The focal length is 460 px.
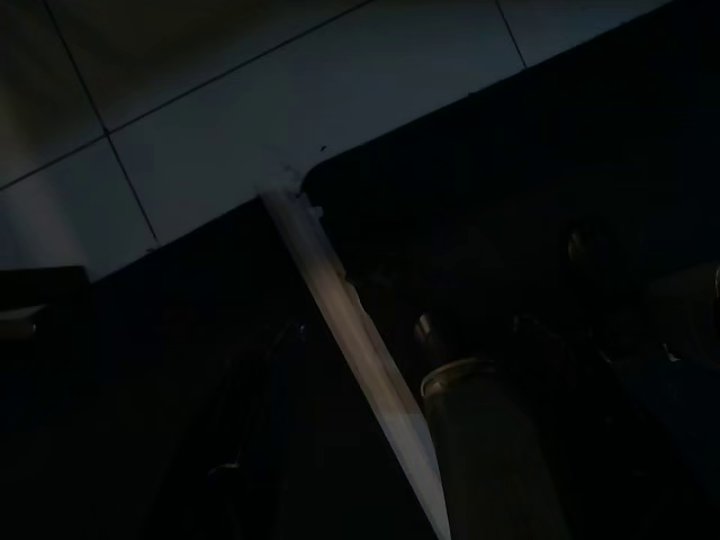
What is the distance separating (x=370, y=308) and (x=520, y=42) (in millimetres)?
430

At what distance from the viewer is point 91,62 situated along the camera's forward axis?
697 mm

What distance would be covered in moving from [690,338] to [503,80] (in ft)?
1.355

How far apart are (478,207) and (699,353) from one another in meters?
0.320

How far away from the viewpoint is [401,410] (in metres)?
0.637

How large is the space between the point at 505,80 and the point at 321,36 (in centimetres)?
27.1

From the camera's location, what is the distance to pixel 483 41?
0.646m

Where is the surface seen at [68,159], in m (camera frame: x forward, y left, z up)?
(0.705, 0.460, 0.167)

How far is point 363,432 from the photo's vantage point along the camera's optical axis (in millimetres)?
640

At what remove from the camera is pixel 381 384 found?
64.3cm

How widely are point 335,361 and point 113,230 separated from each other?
15.54 inches

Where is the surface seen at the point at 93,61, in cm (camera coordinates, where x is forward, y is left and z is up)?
(69.7, 41.5, 31.5)

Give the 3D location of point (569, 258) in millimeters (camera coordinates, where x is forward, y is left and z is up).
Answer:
(633, -282, 13)

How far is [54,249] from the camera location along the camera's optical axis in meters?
0.707

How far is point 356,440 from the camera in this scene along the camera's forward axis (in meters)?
0.640

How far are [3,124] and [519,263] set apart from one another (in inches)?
31.90

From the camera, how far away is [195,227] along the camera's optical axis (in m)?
0.678

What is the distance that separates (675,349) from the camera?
0.471 meters
